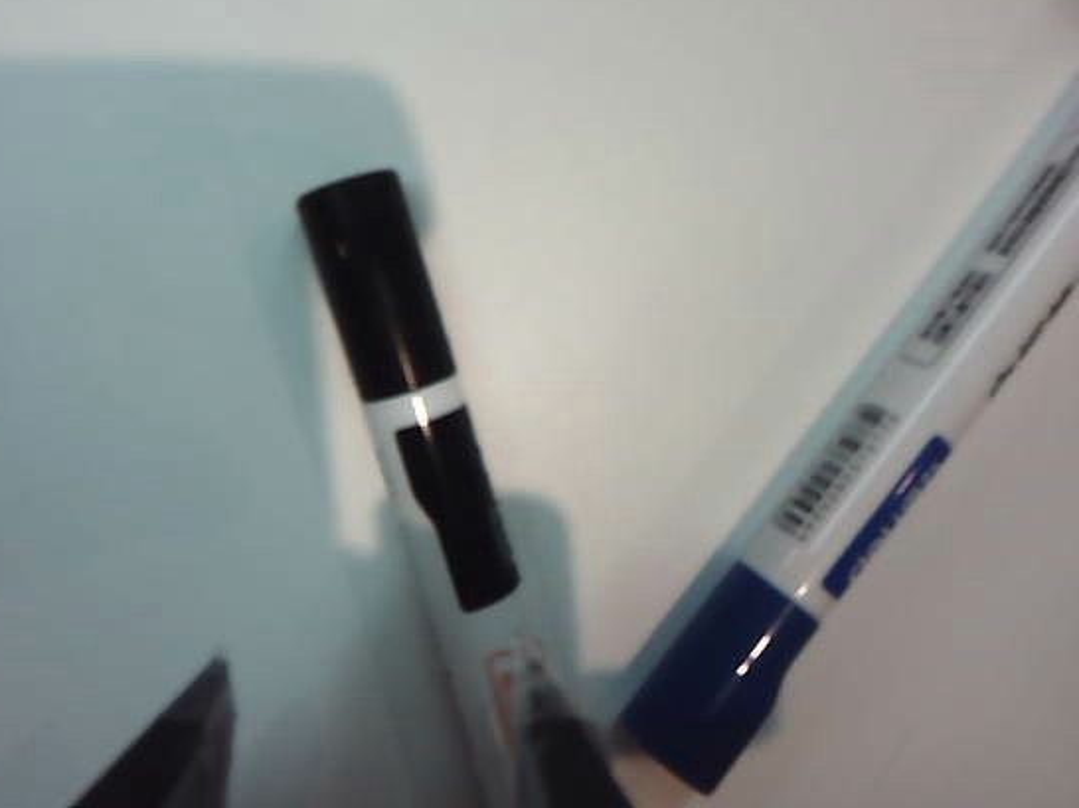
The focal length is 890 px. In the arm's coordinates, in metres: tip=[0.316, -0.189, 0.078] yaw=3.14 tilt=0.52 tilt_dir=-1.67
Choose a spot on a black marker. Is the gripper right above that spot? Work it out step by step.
Black marker: at (410, 390)
Where the gripper would land: (387, 581)
Offset right in the image ≈ 0.003 m
Offset up in the image ≈ 0.030 m
Image right, in the arm's axes = (cos(yaw), sin(yaw)) = (cos(3.14), sin(3.14)) = (-1.000, 0.002)
Image up, in the arm's axes = (-sin(yaw), cos(yaw)) = (-0.002, -1.000)
Move = offset right · image right + offset up · image up = 0.003 · (-1.000, 0.002) + 0.030 · (-0.002, -1.000) = (-0.003, -0.030) m
Target = tip + move = (0.316, -0.189) + (-0.003, -0.030) = (0.313, -0.219) m
Length of the move = √((-0.003)² + (-0.030)²) = 0.030 m
Lined up (within 0.02 m)? 0.030 ≥ 0.02, so no
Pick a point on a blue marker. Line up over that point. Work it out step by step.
Blue marker: at (862, 522)
Where the gripper would land: (387, 581)
Offset right in the image ≈ 0.070 m
Offset up in the image ≈ 0.012 m
Image right, in the arm's axes = (cos(yaw), sin(yaw)) = (cos(3.14), sin(3.14)) = (-1.000, 0.002)
Image up, in the arm's axes = (-sin(yaw), cos(yaw)) = (-0.002, -1.000)
Move = offset right · image right + offset up · image up = 0.070 · (-1.000, 0.002) + 0.012 · (-0.002, -1.000) = (-0.070, -0.012) m
Target = tip + move = (0.316, -0.189) + (-0.070, -0.012) = (0.246, -0.201) m
Length of the move = √((-0.070)² + (-0.012)²) = 0.071 m
Lined up to begin with (within 0.02 m)? 0.071 ≥ 0.02, so no
